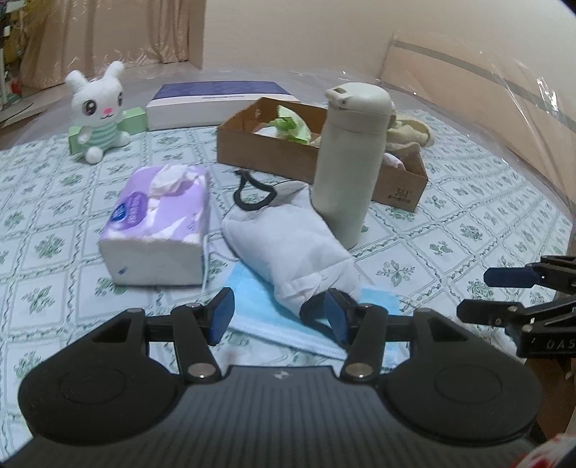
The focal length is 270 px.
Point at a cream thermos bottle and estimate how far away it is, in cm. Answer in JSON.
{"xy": [351, 158], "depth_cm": 23.7}
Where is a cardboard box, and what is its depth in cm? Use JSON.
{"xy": [306, 151], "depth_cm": 37.5}
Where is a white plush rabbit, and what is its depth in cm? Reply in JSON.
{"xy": [98, 115], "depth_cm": 36.9}
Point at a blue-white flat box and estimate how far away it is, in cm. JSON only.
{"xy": [219, 104], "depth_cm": 53.6}
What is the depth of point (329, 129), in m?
0.236
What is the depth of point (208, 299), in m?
0.239
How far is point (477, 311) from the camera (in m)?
0.143
